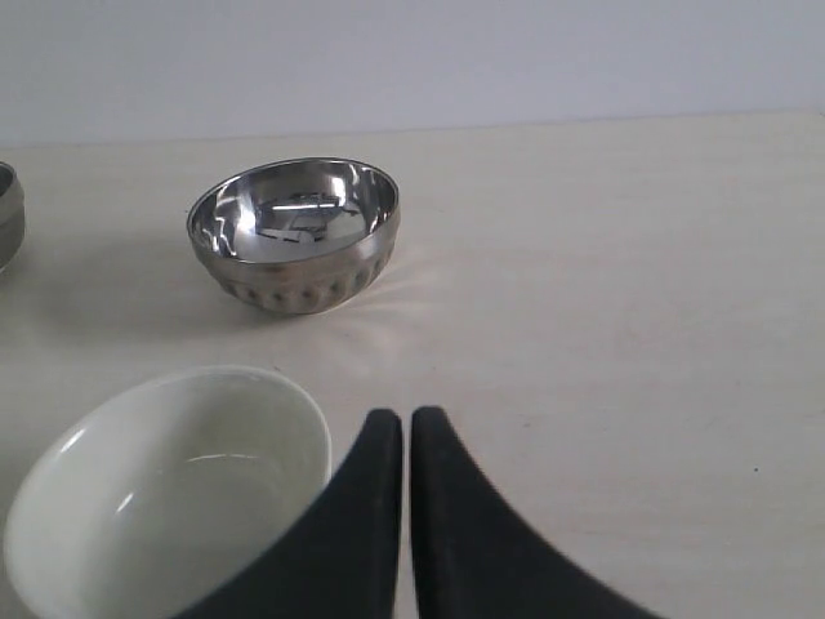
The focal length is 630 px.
Question: Which is closer, the white bowl at pixel (x=169, y=490) or the dimpled steel bowl at pixel (x=294, y=232), to the gripper fingertips?
A. the dimpled steel bowl
B. the white bowl
Answer: B.

